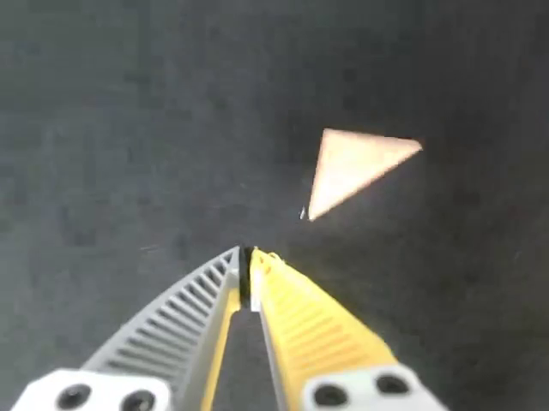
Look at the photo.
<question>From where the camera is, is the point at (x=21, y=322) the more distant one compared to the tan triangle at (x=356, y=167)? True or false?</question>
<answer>true</answer>
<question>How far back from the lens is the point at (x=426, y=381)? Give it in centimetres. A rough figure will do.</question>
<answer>19 centimetres</answer>
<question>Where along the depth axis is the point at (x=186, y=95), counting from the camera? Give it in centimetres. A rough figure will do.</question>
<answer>13 centimetres</answer>
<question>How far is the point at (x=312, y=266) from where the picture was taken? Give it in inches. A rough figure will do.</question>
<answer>6 inches</answer>
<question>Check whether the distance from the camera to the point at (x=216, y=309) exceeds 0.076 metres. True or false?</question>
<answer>true</answer>
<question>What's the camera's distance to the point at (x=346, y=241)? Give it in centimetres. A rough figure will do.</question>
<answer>16 centimetres</answer>
